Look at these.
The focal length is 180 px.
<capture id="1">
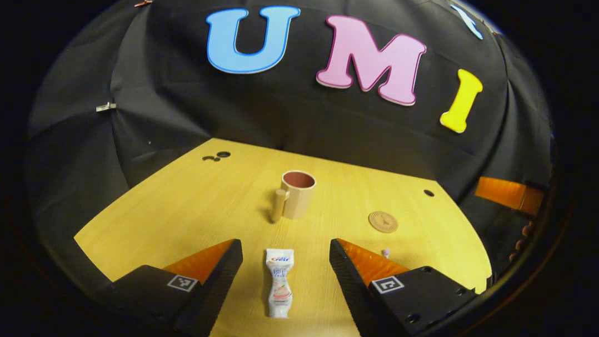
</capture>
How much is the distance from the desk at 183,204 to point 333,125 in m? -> 0.540 metres.
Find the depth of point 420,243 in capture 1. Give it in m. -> 0.355 metres.
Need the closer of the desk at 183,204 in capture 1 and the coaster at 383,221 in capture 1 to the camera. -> The desk.
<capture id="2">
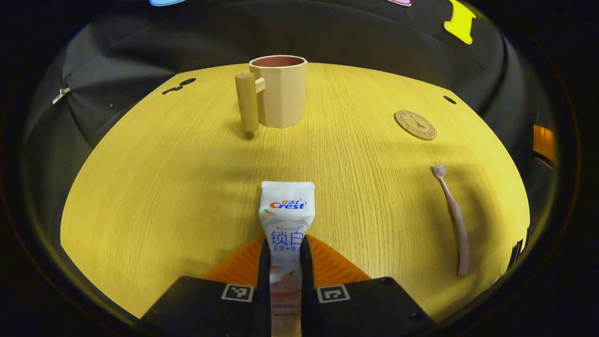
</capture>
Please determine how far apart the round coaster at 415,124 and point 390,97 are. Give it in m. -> 0.113 metres.
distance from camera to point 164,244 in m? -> 0.123 metres.
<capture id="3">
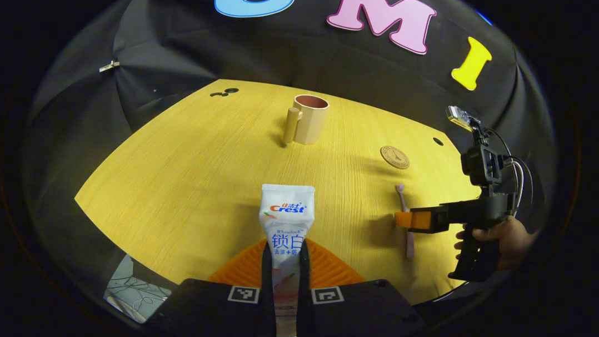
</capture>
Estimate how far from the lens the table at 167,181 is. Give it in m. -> 0.252 metres.
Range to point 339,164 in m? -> 0.368 metres.
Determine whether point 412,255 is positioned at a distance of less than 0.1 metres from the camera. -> No.
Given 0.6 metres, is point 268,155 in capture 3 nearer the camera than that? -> Yes.
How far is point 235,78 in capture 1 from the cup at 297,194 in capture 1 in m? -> 0.489 metres.
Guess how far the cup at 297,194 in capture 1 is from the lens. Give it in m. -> 0.354 metres.
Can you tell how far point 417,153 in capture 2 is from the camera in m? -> 0.226 metres.
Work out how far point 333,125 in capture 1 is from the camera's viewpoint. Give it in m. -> 0.600 metres.
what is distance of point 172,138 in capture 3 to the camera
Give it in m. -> 0.330 metres.
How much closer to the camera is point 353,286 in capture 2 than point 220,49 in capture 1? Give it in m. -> 0.362 metres.
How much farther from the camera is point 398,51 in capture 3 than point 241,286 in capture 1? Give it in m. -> 0.183 metres.
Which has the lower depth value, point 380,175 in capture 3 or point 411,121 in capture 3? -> Point 380,175 in capture 3.
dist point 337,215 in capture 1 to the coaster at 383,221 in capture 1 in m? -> 0.135 metres.
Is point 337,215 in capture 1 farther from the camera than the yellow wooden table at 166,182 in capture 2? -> Yes.
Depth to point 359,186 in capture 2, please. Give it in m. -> 0.185 metres.
